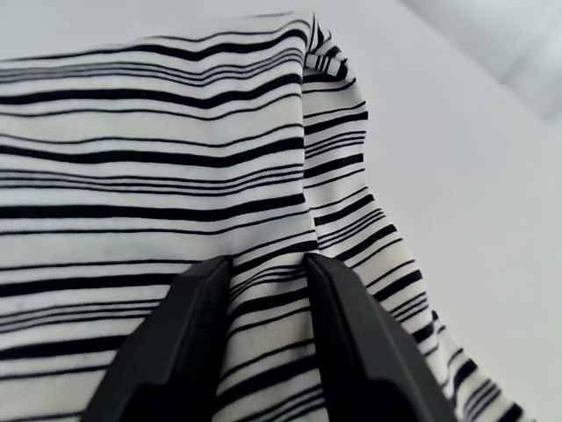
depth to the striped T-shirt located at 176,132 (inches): 4.3
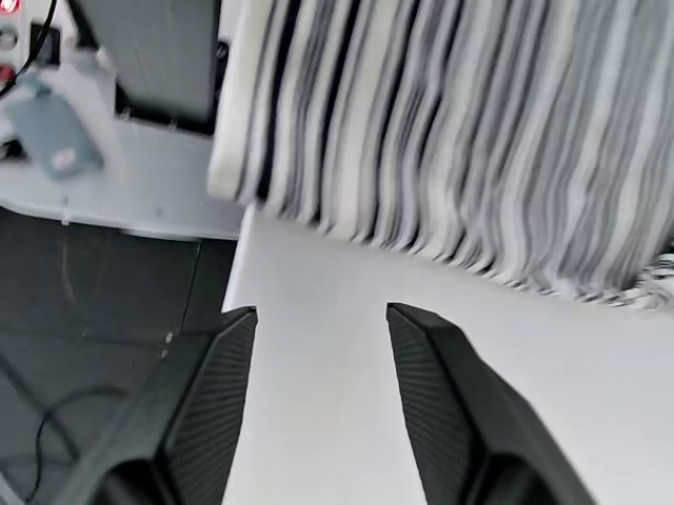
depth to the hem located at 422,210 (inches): 4.5
